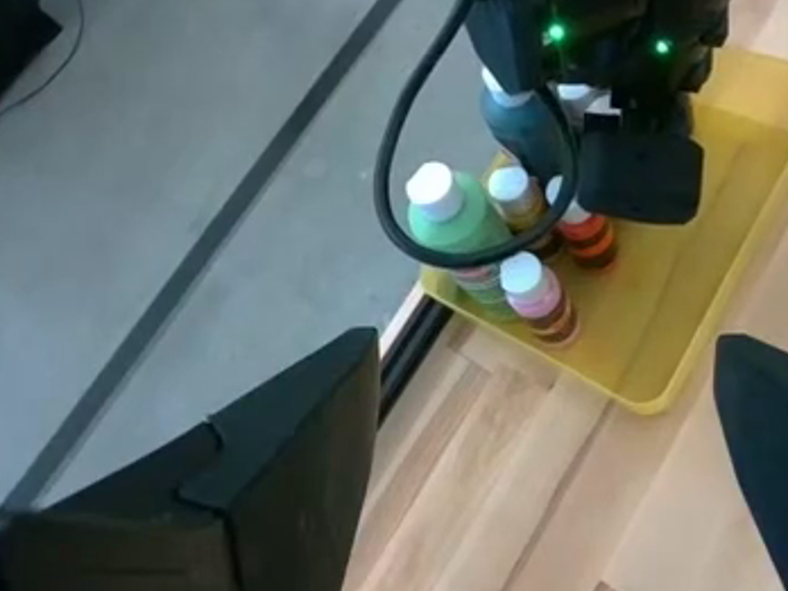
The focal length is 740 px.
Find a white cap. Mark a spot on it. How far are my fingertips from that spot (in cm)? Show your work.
Where the fingertips would meet: pixel (549, 361), depth ≈ 11.0 cm
White cap: pixel (433, 191), depth ≈ 40.7 cm
Ahead = object depth − fingertip depth = 40.7 − 11.0 = 29.7 cm
Right of the fingertips ≈ -3.7 cm
Down from the fingertips ≈ -4.2 cm
Distance = √(ahead² + right² + down²) = √(29.7² + (-3.7)² + (-4.2)²) = 30.2 cm
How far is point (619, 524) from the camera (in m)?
0.454
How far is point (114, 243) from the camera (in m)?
1.919
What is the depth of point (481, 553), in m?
0.471
